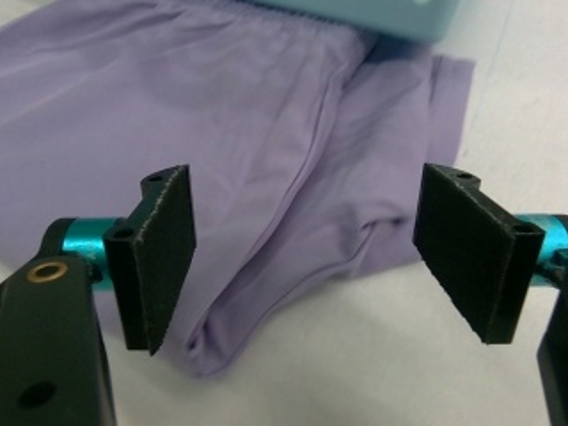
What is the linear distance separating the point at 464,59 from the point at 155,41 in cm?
16.7

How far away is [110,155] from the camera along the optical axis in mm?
162

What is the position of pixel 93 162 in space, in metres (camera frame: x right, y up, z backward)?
(-0.081, 0.021, -0.161)

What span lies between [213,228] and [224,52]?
9.4cm

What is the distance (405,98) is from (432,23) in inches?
1.36

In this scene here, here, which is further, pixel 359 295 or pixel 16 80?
pixel 16 80

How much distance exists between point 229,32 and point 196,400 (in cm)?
16.3

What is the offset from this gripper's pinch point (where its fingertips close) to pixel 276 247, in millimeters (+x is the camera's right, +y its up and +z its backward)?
(-9, -6, -25)

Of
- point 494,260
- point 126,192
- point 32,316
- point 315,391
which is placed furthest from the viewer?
point 126,192

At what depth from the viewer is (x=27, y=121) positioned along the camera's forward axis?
0.170 meters

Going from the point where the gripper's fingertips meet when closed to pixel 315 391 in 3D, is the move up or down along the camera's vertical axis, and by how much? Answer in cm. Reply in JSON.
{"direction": "down", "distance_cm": 4.7}

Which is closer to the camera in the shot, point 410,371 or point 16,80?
point 410,371

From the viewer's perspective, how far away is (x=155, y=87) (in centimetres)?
17.7

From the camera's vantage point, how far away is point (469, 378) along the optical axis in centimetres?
11.8

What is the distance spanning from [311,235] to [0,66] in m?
0.175

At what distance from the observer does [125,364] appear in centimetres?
12.0

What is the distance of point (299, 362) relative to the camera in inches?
4.77

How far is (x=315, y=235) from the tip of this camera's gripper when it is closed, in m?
0.026

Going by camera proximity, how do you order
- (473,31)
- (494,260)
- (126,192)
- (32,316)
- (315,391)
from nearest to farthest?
(32,316) < (494,260) < (315,391) < (126,192) < (473,31)

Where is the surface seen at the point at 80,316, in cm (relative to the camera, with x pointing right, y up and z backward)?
(-3.0, -1.5, -5.6)

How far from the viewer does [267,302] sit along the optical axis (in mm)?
130

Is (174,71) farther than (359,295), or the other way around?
(174,71)

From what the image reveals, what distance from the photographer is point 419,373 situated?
0.119 m

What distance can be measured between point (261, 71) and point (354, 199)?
77 mm

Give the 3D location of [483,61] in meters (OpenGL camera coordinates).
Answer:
(0.111, 0.084, -0.216)

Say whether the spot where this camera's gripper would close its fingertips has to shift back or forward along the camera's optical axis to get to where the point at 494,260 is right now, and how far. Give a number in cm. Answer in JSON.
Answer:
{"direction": "back", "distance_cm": 3.4}

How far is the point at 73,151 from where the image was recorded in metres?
0.164
